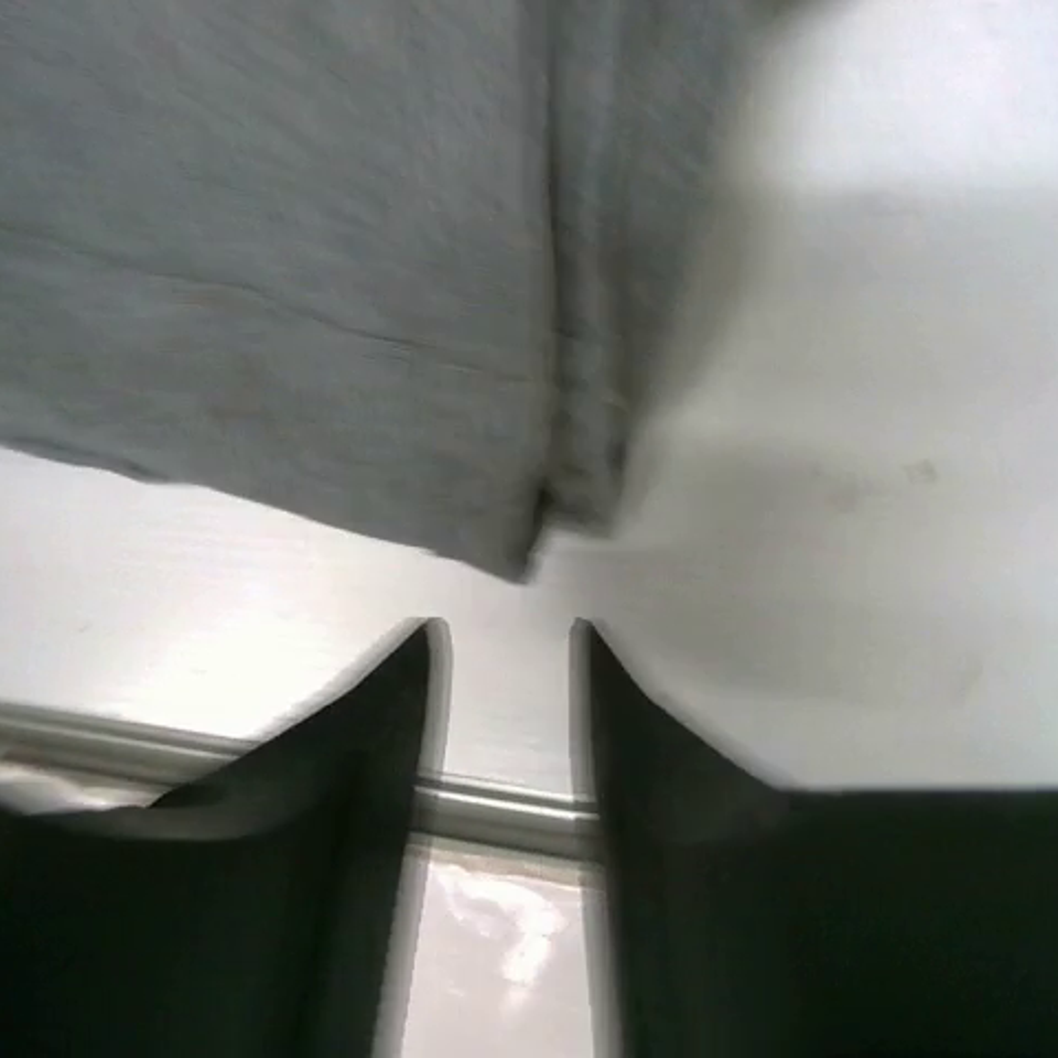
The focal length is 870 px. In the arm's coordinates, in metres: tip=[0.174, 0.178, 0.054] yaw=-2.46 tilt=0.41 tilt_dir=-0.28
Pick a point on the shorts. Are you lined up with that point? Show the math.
Shorts: pixel (278, 265)
Where the gripper would land: (565, 511)
Gap right in the picture ≈ -0.061 m
Gap up in the picture ≈ 0.047 m
Picture right, in the arm's axes = (cos(yaw), sin(yaw)) = (cos(-2.46), sin(-2.46)) = (-0.777, -0.630)
Picture up, in the arm's axes = (-sin(yaw), cos(yaw)) = (0.630, -0.777)
Move = gap right · picture right + gap up · picture up = -0.061 · (-0.777, -0.630) + 0.047 · (0.630, -0.777) = (0.077, 0.002) m
Target = tip + move = (0.174, 0.178) + (0.077, 0.002) = (0.251, 0.180) m
Length of the move = √(0.077² + 0.002²) = 0.077 m
Lined up (within 0.02 m)? 0.077 ≥ 0.02, so no
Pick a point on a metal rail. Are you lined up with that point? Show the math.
Metal rail: pixel (499, 805)
Where the gripper would land: (565, 511)
Gap right in the picture ≈ -0.019 m
Gap up in the picture ≈ -0.104 m
Picture right, in the arm's axes = (cos(yaw), sin(yaw)) = (cos(-2.46), sin(-2.46)) = (-0.777, -0.630)
Picture up, in the arm's axes = (-sin(yaw), cos(yaw)) = (0.630, -0.777)
Move = gap right · picture right + gap up · picture up = -0.019 · (-0.777, -0.630) + (-0.104) · (0.630, -0.777) = (-0.051, 0.093) m
Target = tip + move = (0.174, 0.178) + (-0.051, 0.093) = (0.123, 0.271) m
Length of the move = √((-0.051)² + 0.093²) = 0.106 m
Lined up (within 0.02 m)? 0.106 ≥ 0.02, so no
